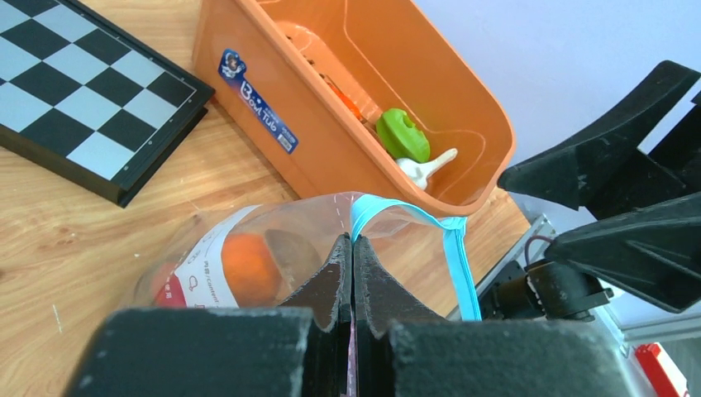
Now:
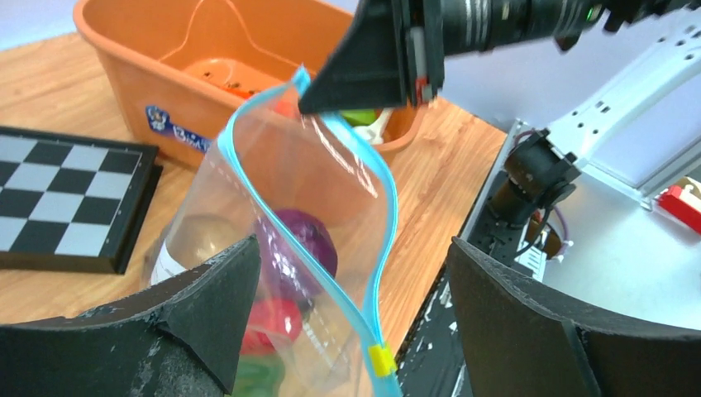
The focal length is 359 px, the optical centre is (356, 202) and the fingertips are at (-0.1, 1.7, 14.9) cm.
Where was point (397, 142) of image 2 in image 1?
[457, 209]
